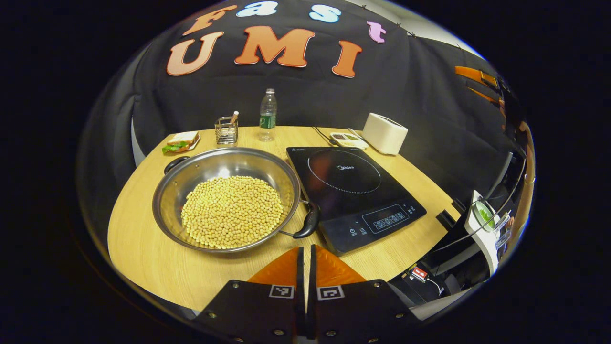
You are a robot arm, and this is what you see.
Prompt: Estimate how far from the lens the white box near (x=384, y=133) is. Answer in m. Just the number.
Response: 0.575

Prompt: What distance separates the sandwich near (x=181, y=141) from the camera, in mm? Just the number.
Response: 409

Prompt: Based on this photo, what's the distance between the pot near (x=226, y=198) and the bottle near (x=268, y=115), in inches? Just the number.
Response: 14.7

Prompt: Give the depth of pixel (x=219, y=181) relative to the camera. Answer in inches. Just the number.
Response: 12.7

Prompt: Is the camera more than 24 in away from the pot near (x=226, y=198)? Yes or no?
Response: no

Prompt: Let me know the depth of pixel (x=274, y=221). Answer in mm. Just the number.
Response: 258

